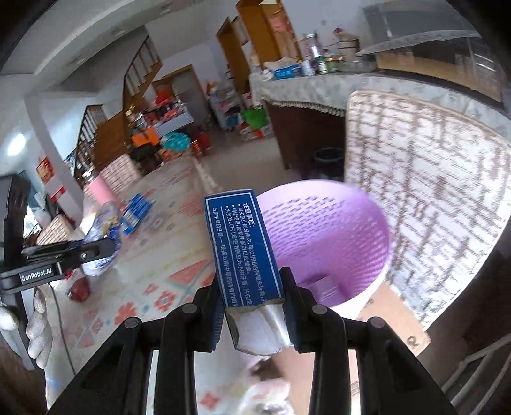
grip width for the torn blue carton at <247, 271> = 3.4 centimetres
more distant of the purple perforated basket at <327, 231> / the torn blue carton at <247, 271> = the purple perforated basket
